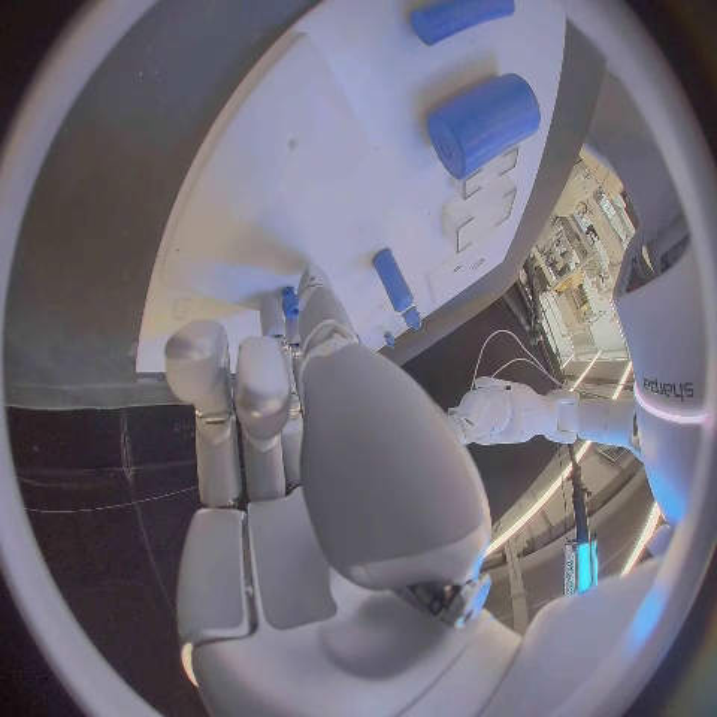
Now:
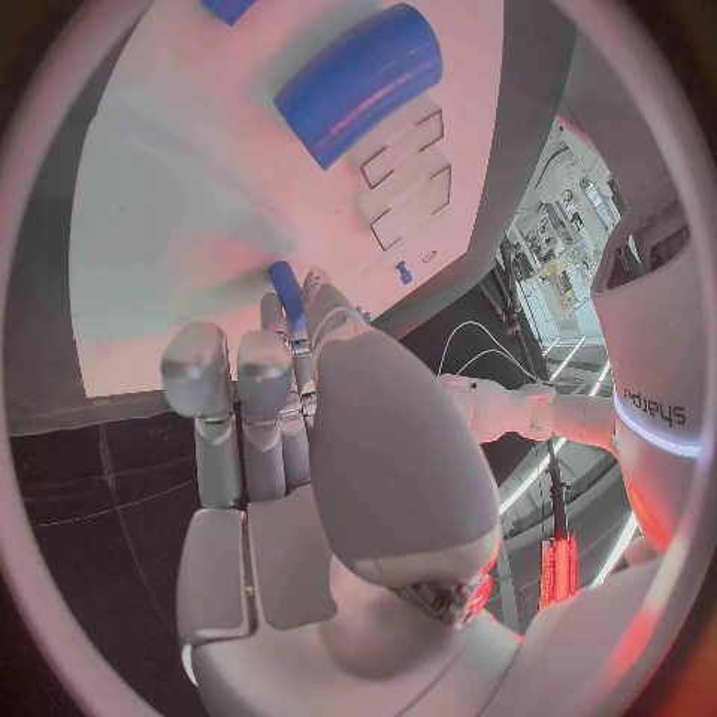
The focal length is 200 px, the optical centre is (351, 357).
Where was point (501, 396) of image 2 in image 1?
[532, 399]
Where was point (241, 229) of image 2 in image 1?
[364, 209]
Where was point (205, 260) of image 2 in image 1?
[325, 230]
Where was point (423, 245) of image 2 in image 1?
[476, 253]
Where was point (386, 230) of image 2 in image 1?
[464, 235]
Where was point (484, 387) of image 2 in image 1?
[518, 390]
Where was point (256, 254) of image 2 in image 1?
[365, 237]
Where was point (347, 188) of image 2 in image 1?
[443, 196]
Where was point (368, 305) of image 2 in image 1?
[421, 305]
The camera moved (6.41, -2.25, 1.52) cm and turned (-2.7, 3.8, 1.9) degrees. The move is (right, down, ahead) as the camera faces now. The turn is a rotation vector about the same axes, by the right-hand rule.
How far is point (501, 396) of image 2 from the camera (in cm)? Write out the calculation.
Match in image 1: (532, 399)
Lens distortion: too large to triangulate
Estimated depth: about 34.7 cm
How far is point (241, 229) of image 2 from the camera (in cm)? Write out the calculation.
Match in image 1: (364, 209)
Lens distortion: too large to triangulate
Estimated depth: about 10.0 cm
